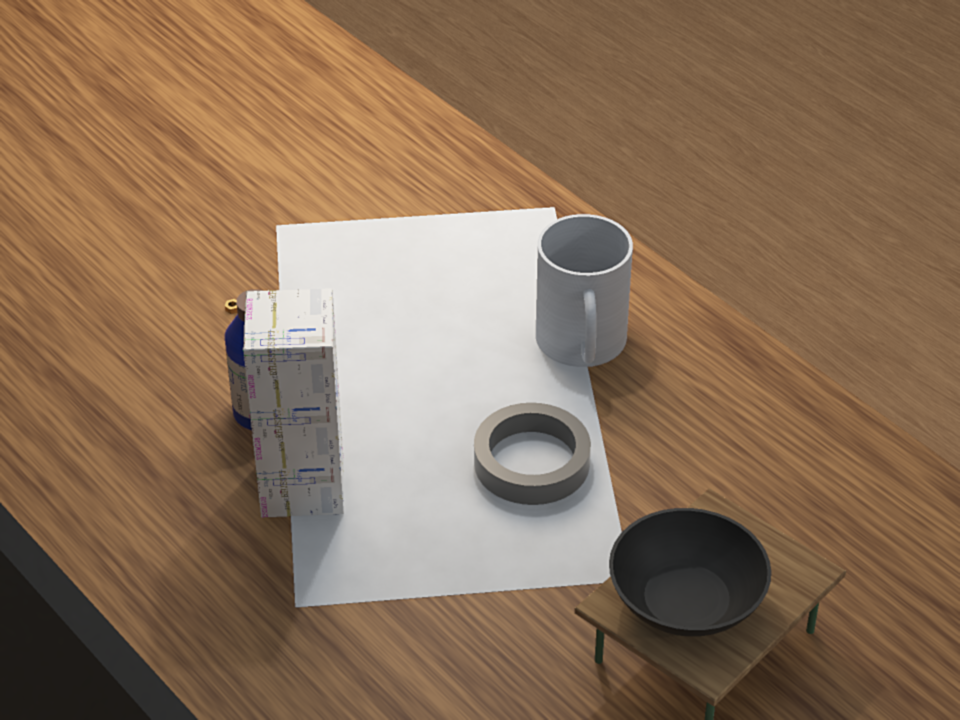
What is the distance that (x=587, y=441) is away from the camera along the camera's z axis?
180.6cm

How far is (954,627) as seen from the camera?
1685 mm

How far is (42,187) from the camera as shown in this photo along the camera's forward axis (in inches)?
82.94

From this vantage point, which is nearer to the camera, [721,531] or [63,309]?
[721,531]

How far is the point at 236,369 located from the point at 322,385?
0.160 m

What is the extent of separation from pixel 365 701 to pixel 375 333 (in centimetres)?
43.0

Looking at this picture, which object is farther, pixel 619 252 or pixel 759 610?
pixel 619 252

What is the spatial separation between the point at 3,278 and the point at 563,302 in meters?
0.554

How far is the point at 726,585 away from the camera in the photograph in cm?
162.0

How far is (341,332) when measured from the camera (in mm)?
1945

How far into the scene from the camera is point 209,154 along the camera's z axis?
214.7 centimetres

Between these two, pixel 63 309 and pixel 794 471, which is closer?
pixel 794 471

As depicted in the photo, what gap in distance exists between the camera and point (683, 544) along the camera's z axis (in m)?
1.638

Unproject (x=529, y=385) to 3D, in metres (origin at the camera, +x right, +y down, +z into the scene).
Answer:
(0.045, 0.023, 1.893)

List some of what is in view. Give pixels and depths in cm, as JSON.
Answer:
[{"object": "bowl", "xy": [689, 571], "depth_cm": 163.1}, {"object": "box", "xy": [294, 401], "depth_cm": 168.1}]

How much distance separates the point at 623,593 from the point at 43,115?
3.095ft

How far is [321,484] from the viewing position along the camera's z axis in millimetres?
1748

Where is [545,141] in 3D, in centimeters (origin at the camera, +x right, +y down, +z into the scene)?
(10.3, -34.2, 324.9)
